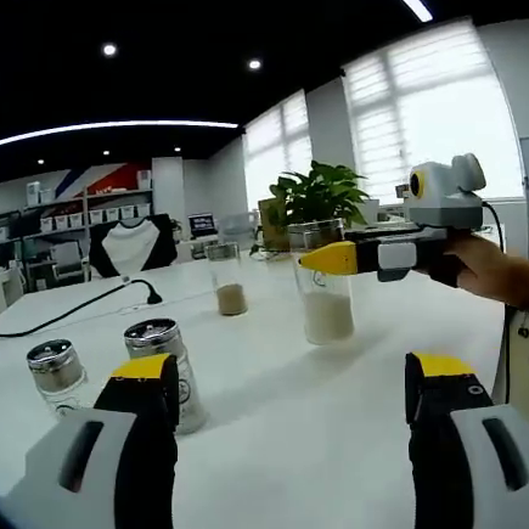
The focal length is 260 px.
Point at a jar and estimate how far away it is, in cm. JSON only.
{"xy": [325, 294], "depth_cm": 23.4}
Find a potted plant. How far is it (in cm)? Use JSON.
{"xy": [311, 204], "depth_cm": 95.2}
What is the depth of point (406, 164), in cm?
223.8
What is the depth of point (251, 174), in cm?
427.7
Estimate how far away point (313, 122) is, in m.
3.01
